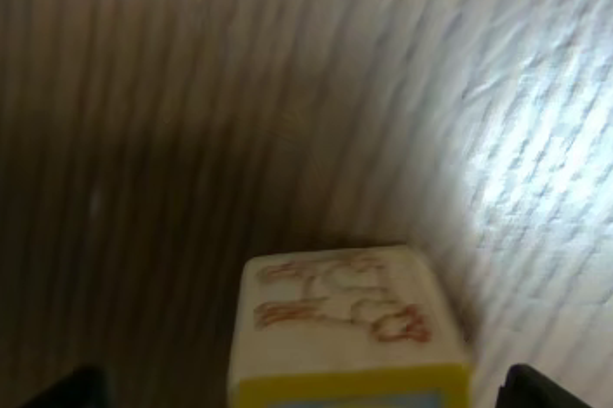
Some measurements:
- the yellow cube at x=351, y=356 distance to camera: 7 centimetres
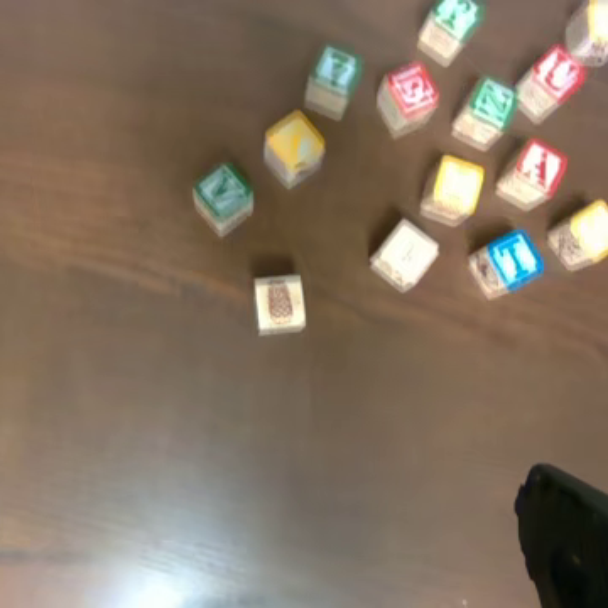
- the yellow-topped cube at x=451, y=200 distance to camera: 37 centimetres
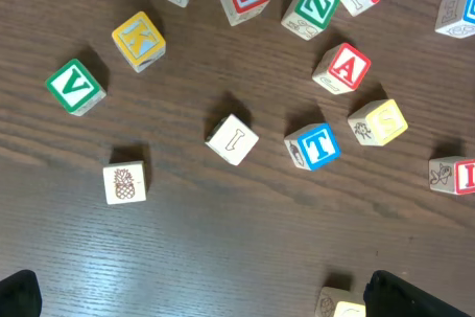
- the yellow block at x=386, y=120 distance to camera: 28 centimetres
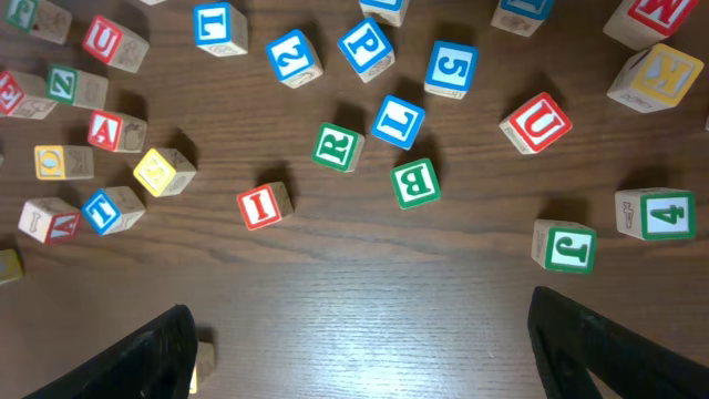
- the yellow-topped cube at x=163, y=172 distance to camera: 29 centimetres
